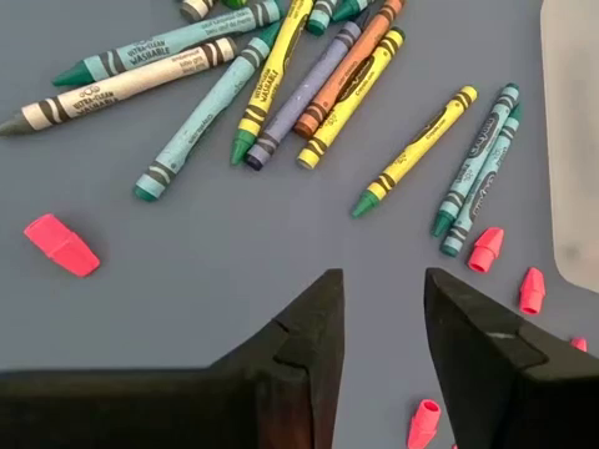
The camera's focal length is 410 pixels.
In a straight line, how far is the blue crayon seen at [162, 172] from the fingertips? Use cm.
10.1 centimeters.
